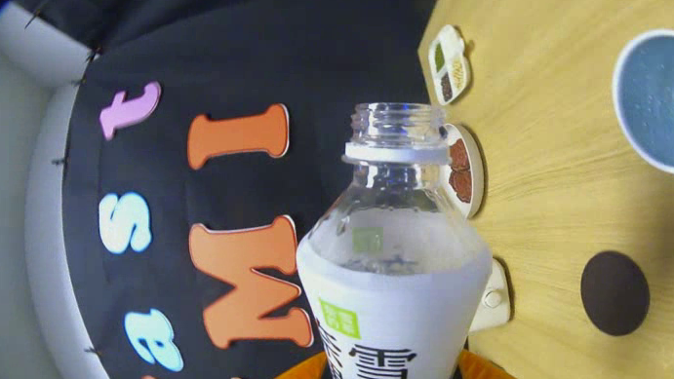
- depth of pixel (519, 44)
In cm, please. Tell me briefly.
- The image puts pixel (519, 44) at a depth of 35.1 centimeters.
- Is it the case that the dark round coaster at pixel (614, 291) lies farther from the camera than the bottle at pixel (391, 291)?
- Yep.
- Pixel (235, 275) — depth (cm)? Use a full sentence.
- By my estimate, pixel (235, 275) is 75.6 centimeters from the camera.
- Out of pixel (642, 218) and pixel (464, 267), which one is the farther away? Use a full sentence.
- In terms of distance to the camera, between pixel (642, 218) and pixel (464, 267) the larger belongs to pixel (642, 218).
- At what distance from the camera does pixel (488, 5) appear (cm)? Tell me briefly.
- The distance between the lens and pixel (488, 5) is 39.7 centimeters.
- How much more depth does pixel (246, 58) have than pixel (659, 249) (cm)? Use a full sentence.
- The depth offset of pixel (246, 58) relative to pixel (659, 249) is 74.0 centimeters.
